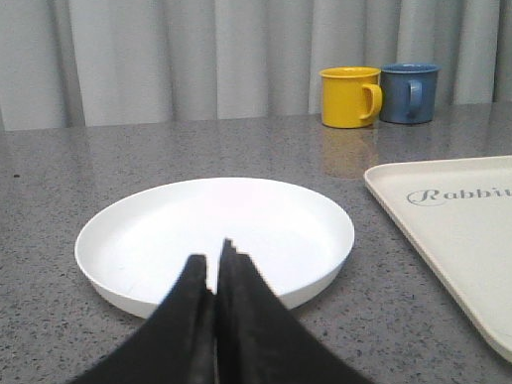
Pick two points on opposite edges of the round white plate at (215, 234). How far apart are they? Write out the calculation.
Real span ≈ 17.6 cm
Edge pixels: (75, 255), (355, 236)
Span in pixels = √((355 − 75)² + (255 − 236)²) = 281 px
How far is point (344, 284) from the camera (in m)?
0.294
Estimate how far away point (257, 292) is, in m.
0.095
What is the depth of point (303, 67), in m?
0.702
